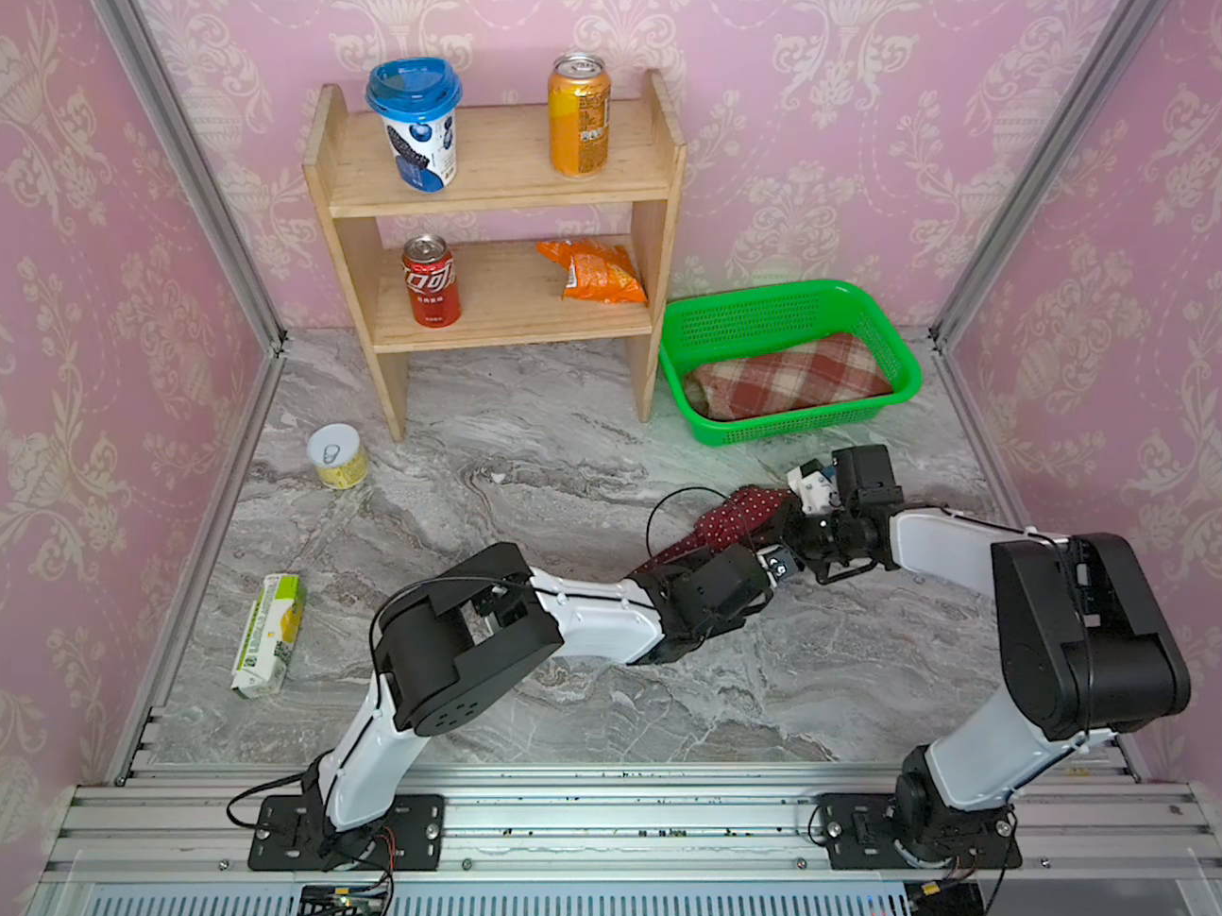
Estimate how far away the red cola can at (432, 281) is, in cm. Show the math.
Edges: (423, 235), (440, 327)
Actual span ≈ 12.1 cm
Apparent span = √((440 - 423)² + (327 - 235)²) = 94 px
Focal length ≈ 700 px
Depth = focal length × actual span / apparent span = 700 × 12.1 / 94 = 90.1 cm
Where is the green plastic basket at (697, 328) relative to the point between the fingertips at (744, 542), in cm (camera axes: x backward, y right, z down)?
-22.5, -2.4, -31.2
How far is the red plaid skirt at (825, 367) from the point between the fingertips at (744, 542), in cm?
31.3
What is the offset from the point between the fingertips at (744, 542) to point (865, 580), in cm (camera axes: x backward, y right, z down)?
0.5, 16.1, 5.0
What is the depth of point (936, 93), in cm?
92.5
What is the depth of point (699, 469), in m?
1.05
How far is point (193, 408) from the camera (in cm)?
102.7
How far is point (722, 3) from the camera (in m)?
0.84
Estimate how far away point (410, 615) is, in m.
0.53
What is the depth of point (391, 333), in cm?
93.8
